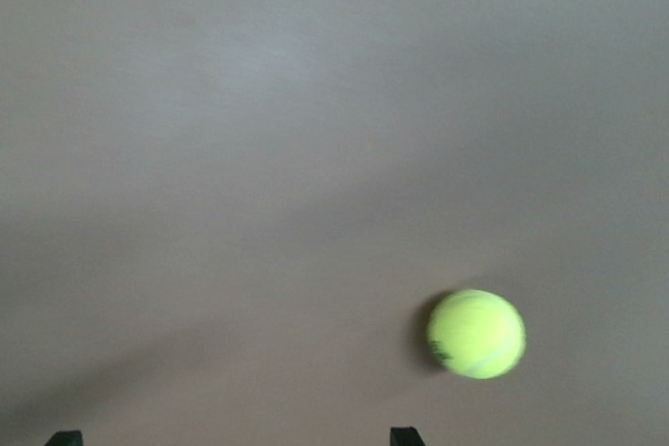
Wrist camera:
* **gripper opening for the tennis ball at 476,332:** 0.071 m
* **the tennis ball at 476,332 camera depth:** 0.382 m
